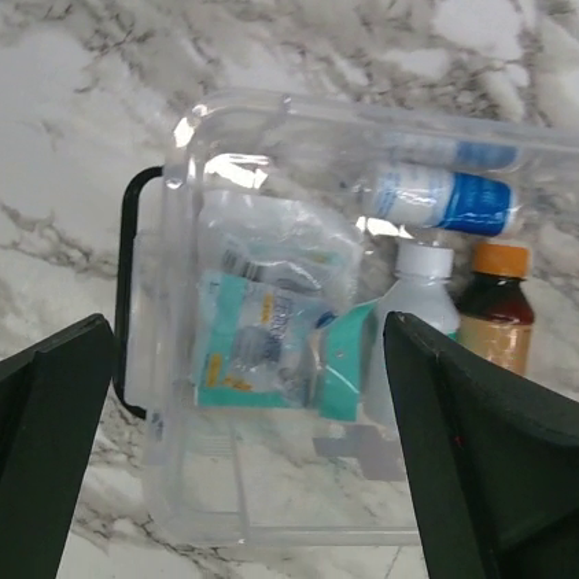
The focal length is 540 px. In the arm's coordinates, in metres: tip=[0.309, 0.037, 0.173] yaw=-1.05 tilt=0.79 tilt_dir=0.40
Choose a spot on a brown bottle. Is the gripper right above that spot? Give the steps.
Brown bottle: at (495, 312)
Where the gripper would land: (227, 270)
Gap right in the picture ≈ 0.142 m
Gap up in the picture ≈ -0.024 m
Picture right, in the arm's axes = (cos(yaw), sin(yaw)) = (cos(-1.05), sin(-1.05)) = (0.498, -0.867)
Picture up, in the arm's axes = (-sin(yaw), cos(yaw)) = (0.867, 0.498)
Move = gap right × picture right + gap up × picture up = 0.142 × (0.498, -0.867) + (-0.024) × (0.867, 0.498) = (0.050, -0.135) m
New position = tip + move = (0.309, 0.037) + (0.050, -0.135) = (0.359, -0.098) m
Distance to move = √(0.050² + (-0.135)²) = 0.144 m
Lined up (within 0.02 m)? 0.144 ≥ 0.02, so no
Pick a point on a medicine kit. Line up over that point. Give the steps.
Medicine kit: at (316, 218)
Where the gripper would land: (227, 270)
Gap right in the picture ≈ 0.052 m
Gap up in the picture ≈ 0.026 m
Picture right, in the arm's axes = (cos(yaw), sin(yaw)) = (cos(-1.05), sin(-1.05)) = (0.498, -0.867)
Picture up, in the arm's axes = (-sin(yaw), cos(yaw)) = (0.867, 0.498)
Move = gap right × picture right + gap up × picture up = 0.052 × (0.498, -0.867) + 0.026 × (0.867, 0.498) = (0.048, -0.032) m
New position = tip + move = (0.309, 0.037) + (0.048, -0.032) = (0.357, 0.005) m
Distance to move = √(0.048² + (-0.032)²) = 0.058 m
Lined up to begin with (within 0.02 m)? 0.058 ≥ 0.02, so no
